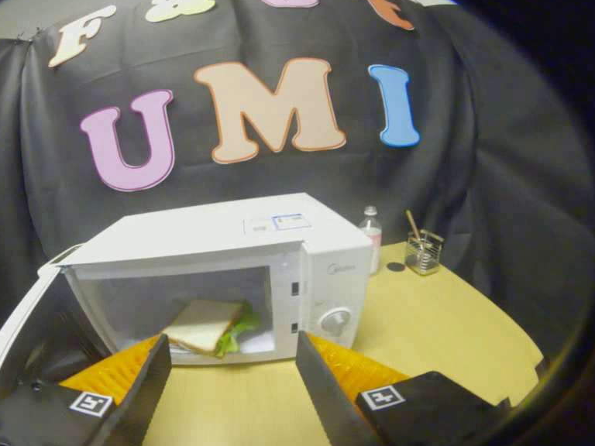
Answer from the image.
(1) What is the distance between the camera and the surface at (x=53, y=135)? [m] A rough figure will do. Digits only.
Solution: 0.41
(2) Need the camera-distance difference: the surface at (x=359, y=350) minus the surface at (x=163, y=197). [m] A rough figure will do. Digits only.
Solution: -0.19
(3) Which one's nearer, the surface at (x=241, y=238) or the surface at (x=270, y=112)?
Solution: surface at (x=241, y=238)
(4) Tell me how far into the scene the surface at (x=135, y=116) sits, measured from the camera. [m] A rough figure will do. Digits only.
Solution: 0.48
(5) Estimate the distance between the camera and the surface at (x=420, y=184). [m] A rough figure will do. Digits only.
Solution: 0.75
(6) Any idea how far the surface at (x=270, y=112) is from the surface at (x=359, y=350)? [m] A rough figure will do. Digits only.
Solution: 0.63
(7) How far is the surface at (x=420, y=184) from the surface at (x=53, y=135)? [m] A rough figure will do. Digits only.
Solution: 1.17
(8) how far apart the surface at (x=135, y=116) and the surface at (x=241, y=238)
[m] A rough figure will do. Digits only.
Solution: 0.52
